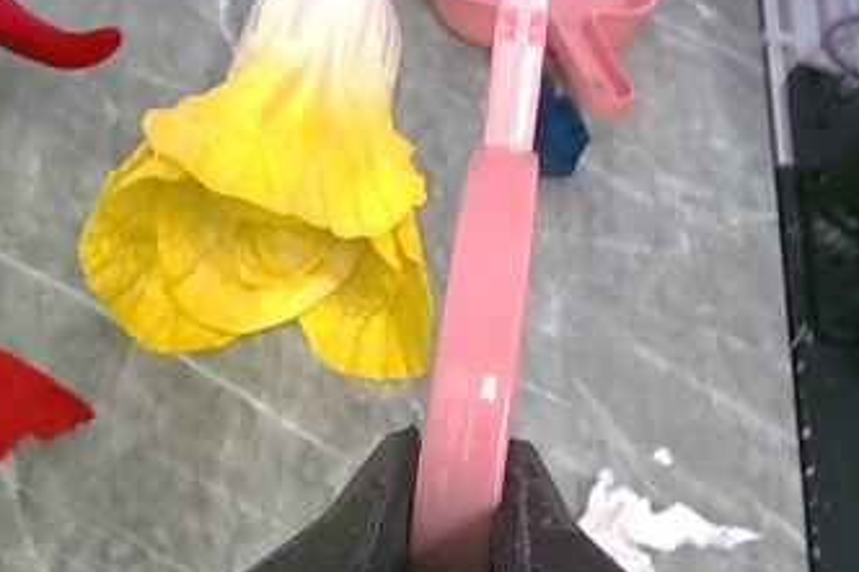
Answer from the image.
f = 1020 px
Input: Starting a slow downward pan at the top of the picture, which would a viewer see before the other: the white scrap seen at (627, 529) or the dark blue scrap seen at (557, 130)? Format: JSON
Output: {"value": "the dark blue scrap"}
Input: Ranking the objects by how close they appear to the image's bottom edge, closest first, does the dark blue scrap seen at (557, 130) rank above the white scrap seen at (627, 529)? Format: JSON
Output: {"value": "no"}
